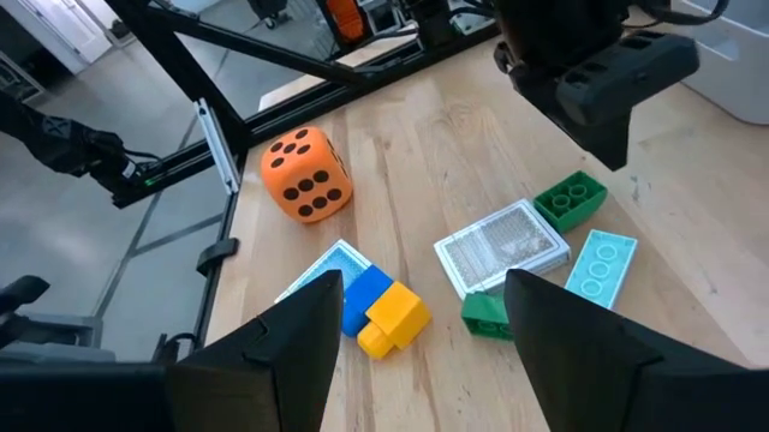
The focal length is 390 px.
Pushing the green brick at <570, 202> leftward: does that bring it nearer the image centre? yes
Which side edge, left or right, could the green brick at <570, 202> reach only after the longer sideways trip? left
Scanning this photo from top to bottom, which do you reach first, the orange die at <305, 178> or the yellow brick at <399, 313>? the orange die
